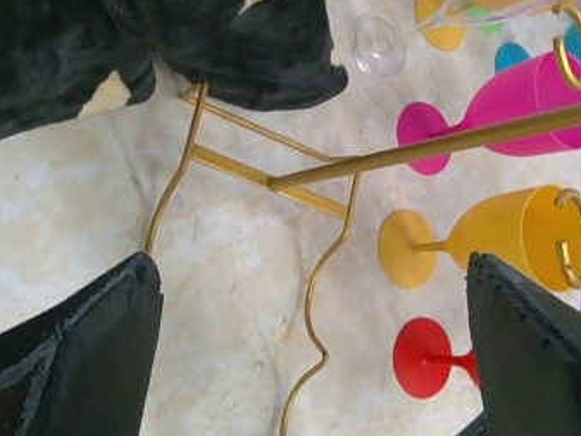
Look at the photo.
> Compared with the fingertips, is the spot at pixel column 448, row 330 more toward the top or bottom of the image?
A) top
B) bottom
B) bottom
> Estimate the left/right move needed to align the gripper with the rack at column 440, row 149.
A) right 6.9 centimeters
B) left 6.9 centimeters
A) right 6.9 centimeters
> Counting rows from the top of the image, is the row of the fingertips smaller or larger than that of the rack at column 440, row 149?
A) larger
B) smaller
A) larger
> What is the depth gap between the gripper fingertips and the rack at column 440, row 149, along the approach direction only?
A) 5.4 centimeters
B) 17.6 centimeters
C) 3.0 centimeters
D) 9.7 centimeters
B) 17.6 centimeters
